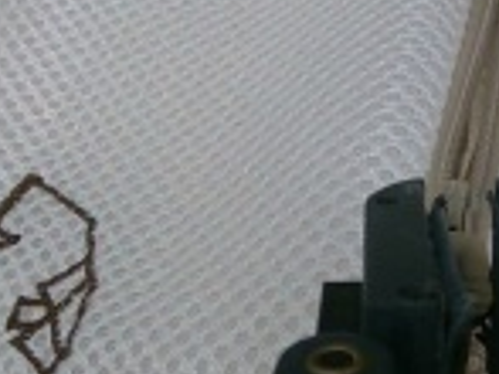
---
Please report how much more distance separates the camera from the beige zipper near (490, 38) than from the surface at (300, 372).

3.7 inches

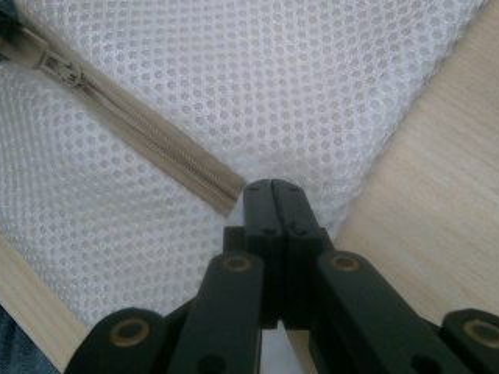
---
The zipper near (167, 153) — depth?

4.5 inches

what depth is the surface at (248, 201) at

3.3 inches

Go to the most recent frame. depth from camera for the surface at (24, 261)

5.2 inches

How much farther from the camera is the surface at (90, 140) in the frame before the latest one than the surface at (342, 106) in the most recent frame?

2.7 inches

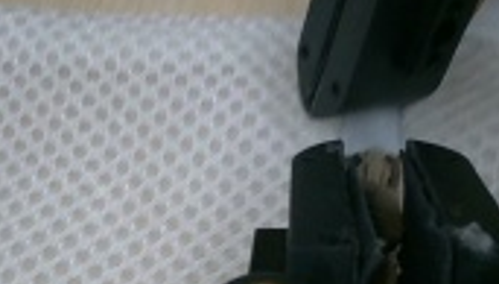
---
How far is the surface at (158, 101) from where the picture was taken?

5.3 inches

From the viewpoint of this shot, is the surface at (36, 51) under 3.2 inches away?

No

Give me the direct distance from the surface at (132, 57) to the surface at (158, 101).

0.5 inches

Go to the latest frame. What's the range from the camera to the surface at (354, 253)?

2.7 inches

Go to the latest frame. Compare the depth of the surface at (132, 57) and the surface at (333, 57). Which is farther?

The surface at (132, 57)

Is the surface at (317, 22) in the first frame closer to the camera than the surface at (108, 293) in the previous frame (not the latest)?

No

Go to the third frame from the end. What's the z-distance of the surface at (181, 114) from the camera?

6.9 inches

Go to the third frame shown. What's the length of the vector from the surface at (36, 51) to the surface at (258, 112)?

2.0 inches

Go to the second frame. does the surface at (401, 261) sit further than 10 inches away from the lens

No

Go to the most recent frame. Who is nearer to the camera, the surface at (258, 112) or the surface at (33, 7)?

The surface at (258, 112)

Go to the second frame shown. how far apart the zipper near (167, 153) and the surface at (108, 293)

2.1 inches

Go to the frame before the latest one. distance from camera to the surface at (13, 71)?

4.9 inches

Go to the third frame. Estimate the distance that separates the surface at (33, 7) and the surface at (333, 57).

3.0 inches

